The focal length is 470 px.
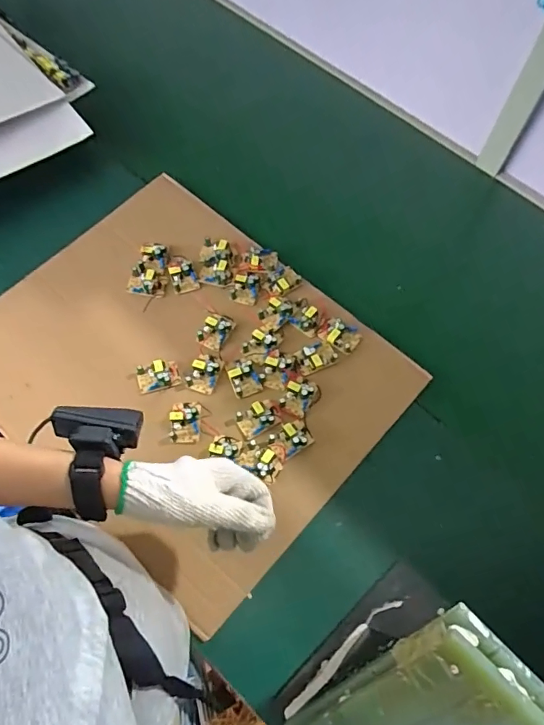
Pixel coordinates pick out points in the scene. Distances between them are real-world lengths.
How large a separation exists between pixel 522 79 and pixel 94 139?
23.83 inches

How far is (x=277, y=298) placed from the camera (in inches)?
25.26

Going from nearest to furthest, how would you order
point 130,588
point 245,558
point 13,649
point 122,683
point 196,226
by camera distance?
1. point 13,649
2. point 122,683
3. point 130,588
4. point 245,558
5. point 196,226

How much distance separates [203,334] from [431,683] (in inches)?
17.78

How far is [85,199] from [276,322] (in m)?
0.380

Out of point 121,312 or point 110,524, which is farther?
point 121,312

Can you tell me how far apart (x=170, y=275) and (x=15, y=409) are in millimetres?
263

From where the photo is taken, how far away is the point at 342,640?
469mm

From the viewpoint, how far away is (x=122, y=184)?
30.72 inches

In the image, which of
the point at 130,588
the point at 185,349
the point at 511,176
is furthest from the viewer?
the point at 511,176

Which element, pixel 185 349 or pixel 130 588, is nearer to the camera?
pixel 130 588

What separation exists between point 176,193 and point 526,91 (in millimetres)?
507

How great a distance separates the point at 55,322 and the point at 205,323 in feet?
0.631

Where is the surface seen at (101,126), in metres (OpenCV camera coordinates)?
(-0.298, -0.409, 0.868)

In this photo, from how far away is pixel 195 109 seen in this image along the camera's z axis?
93.7 centimetres

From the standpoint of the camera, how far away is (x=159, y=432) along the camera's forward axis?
57.2cm

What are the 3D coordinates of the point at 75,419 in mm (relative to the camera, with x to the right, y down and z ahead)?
(-164, 49, 392)

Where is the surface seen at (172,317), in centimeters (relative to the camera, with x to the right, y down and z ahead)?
(-13.2, -5.7, 63.5)

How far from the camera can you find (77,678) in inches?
10.51

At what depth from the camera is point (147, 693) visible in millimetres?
355

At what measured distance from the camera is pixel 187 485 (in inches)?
14.94

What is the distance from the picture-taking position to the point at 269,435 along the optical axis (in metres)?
0.555

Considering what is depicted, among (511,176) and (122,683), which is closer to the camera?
(122,683)
